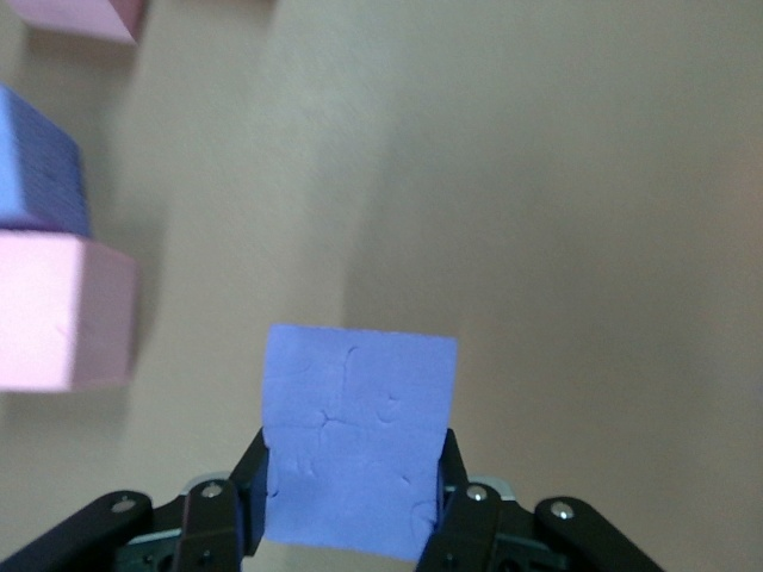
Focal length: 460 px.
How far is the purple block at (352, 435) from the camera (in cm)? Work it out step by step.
True span: about 6.1 cm
Opposite edges: (340, 548), (364, 330)
Span in the image = sqrt((364 - 340)^2 + (548 - 330)^2) = 219 px
Depth = focal length * true span / span in the image = 460 * 6.1 / 219 = 12.8 cm
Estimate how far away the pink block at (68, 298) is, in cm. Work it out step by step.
True span: about 6.4 cm
Opposite edges: (68, 234), (68, 390)
Span in the image = 390 - 234 = 156 px
Depth = focal length * true span / span in the image = 460 * 6.4 / 156 = 18.9 cm
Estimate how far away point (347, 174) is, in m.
0.269
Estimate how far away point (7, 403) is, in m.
0.235
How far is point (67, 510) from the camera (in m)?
0.233
